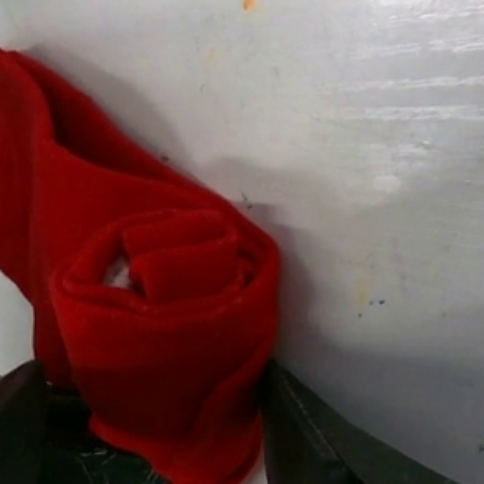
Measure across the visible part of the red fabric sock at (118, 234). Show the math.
Actual size ≈ 12.6 cm
Opposite edges: (15, 53), (251, 468)
Size in pixels = √((251 − 15)² + (468 − 53)²) = 477 px
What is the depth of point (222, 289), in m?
0.13
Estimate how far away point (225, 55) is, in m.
0.13
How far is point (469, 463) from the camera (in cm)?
11.8
